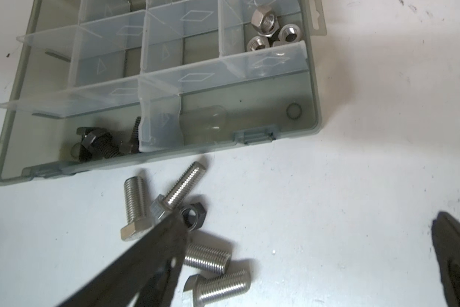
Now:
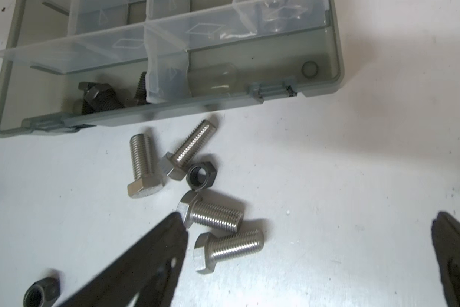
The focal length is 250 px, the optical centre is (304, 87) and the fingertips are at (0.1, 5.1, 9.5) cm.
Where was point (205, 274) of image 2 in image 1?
out of view
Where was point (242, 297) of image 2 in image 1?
out of view
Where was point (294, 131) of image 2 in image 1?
[279, 171]
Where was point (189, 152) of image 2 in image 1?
[179, 195]
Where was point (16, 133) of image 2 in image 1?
[16, 181]
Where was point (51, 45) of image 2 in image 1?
[52, 96]
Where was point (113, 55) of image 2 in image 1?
[110, 101]
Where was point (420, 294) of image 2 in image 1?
out of view
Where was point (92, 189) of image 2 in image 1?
[87, 232]
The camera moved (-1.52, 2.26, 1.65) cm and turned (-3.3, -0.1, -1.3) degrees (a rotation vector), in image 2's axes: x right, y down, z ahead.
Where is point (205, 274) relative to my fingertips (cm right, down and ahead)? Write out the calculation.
Same point in image 1: out of view, so can't triangulate
Depth by eye ≈ 19.2 cm
Right of the camera ≈ -7.7 cm
Down from the camera ≈ 13.4 cm
Offset = (right, down, depth) - fingertips = (-7.7, 13.4, 19.2) - (0.1, 5.1, 9.5) = (-7.8, 8.3, 9.7) cm
Would the fingertips close on that exact spot? no
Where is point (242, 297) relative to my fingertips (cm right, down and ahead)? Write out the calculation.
Same point in image 1: out of view, so can't triangulate
Depth by eye ≈ 19.5 cm
Right of the camera ≈ -4.9 cm
Down from the camera ≈ 15.3 cm
Offset = (right, down, depth) - fingertips = (-4.9, 15.3, 19.5) - (0.1, 5.1, 9.5) = (-5.0, 10.2, 10.0) cm
Would the fingertips close on that exact spot? no
